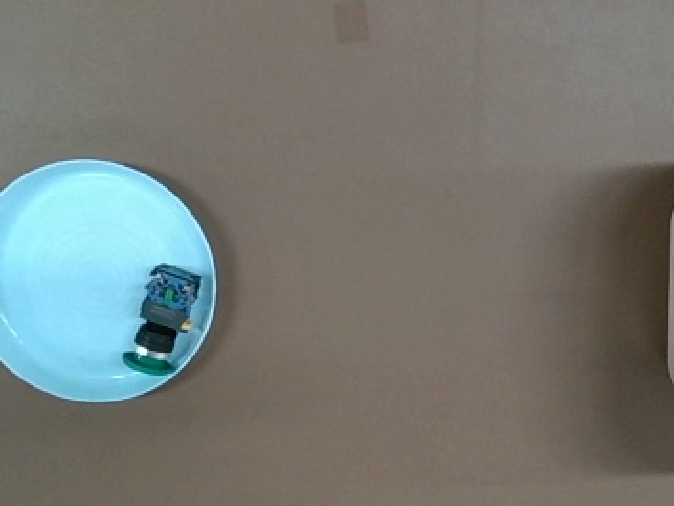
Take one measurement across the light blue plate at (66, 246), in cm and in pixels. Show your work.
Physical size ≈ 18.3 cm
Edge pixels: (90, 161), (90, 401)
Apparent size = 401 - 161 = 240 px
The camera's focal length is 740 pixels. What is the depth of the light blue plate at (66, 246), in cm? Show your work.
Depth = focal length × physical size / apparent size = 740 × 18.3 / 240 = 56.4 cm
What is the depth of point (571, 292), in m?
0.587
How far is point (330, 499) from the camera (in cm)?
60.6
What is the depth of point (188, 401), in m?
0.589
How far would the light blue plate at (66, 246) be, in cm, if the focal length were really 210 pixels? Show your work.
Depth = focal length × physical size / apparent size = 210 × 18.3 / 240 = 16.0 cm
